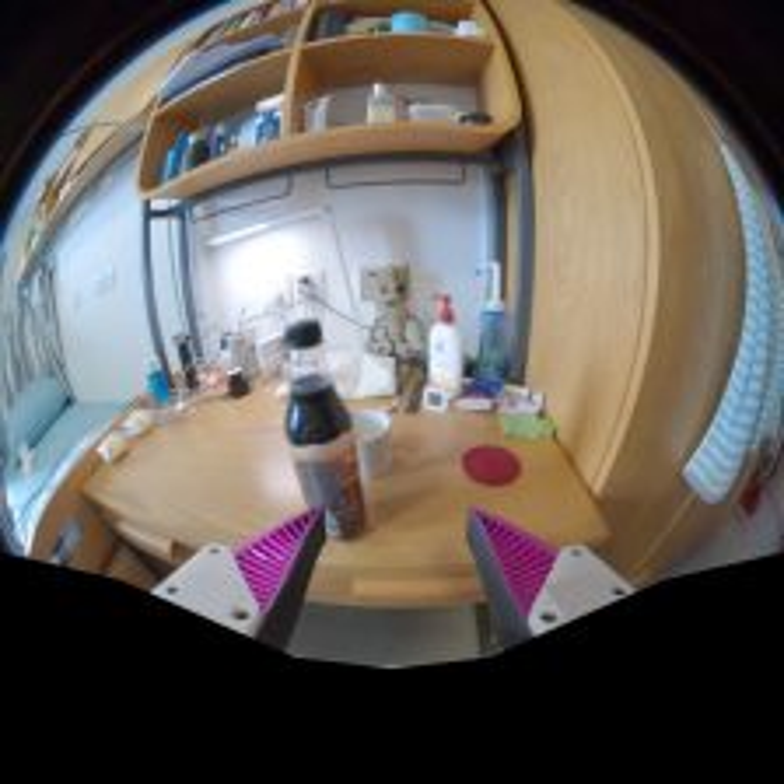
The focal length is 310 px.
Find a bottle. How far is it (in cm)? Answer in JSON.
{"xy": [320, 432], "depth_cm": 27.1}
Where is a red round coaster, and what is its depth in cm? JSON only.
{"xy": [495, 467], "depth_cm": 46.0}
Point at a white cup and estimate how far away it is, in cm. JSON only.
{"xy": [365, 425], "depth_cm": 49.5}
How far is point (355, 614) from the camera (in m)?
0.824
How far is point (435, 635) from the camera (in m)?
0.730
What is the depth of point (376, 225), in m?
0.677
